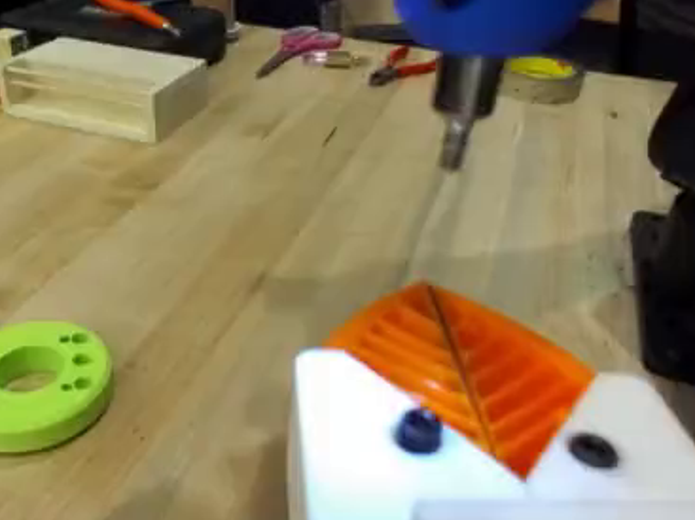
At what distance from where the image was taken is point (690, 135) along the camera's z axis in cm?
42.5

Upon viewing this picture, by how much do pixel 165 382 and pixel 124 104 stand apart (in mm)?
360

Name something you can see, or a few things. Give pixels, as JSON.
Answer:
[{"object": "white holder", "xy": [495, 473]}]

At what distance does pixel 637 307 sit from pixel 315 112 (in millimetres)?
394

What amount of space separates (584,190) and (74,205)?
1.445 ft

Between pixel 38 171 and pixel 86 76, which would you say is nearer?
pixel 38 171

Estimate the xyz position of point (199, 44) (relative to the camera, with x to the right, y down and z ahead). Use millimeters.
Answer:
(-179, -262, 818)

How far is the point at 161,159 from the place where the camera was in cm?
62.3

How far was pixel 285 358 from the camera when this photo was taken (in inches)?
16.34

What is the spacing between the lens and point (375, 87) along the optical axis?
0.825 m

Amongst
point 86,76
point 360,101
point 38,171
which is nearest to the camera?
point 38,171

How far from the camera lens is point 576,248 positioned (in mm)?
553

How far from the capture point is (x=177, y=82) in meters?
0.662

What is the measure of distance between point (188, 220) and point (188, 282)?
0.084m

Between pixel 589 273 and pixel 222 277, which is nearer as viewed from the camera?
pixel 222 277

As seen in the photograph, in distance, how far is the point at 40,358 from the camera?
0.374 metres

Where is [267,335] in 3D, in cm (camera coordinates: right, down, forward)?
(-5.0, 4.8, 43.0)

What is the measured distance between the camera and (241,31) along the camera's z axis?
3.232ft
